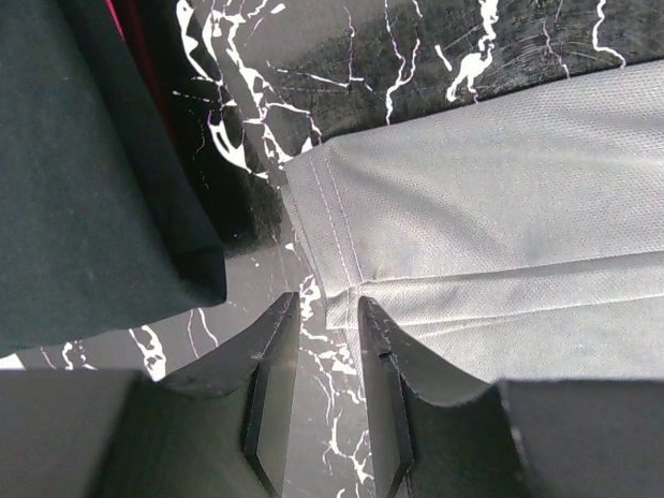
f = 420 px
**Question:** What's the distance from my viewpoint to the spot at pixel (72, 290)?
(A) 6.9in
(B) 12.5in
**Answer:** (A)

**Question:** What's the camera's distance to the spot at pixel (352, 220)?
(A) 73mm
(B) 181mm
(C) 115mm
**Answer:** (B)

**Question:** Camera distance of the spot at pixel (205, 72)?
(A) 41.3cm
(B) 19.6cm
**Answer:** (B)

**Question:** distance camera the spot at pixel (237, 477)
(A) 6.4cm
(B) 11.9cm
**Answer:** (A)

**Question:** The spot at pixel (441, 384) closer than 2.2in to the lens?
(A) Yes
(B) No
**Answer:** (B)

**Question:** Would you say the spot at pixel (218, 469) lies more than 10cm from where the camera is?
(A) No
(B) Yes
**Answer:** (A)

